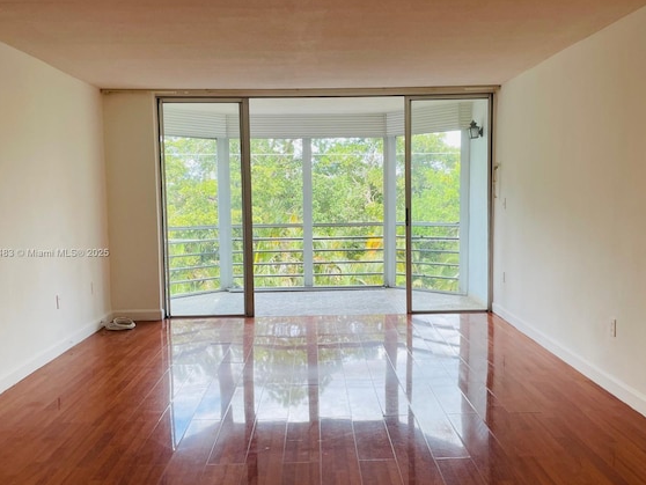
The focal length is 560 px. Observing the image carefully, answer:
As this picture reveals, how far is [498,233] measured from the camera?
5506 mm

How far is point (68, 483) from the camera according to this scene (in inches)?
92.0

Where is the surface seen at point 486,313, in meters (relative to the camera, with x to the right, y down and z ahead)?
(1.66, 0.71, 5.65)

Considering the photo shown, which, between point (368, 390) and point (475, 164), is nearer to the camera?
point (368, 390)

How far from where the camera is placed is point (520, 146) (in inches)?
193

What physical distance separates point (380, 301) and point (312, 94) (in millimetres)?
2582

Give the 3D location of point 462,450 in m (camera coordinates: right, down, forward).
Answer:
(0.64, 0.96, 2.57)

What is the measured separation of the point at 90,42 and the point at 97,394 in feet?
7.25

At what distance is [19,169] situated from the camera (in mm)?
3818

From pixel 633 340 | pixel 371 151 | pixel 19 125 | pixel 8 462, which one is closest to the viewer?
pixel 8 462

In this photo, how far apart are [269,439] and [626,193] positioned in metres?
2.37

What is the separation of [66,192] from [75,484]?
2837mm

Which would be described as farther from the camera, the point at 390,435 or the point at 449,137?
the point at 449,137

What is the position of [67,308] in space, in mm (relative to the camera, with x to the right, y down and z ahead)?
(-2068, 536, 4575)

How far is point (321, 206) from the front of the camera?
8.09 metres

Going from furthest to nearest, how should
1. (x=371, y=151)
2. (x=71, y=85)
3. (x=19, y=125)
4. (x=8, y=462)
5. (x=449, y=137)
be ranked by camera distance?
(x=371, y=151)
(x=449, y=137)
(x=71, y=85)
(x=19, y=125)
(x=8, y=462)

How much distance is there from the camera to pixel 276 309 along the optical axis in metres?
6.32

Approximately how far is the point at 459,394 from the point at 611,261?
121 cm

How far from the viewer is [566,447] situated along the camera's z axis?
2585 mm

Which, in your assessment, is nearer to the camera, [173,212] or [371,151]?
[173,212]

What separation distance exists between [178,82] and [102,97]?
915 mm

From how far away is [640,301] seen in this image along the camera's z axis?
304 cm

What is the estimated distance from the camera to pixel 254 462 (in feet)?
8.19
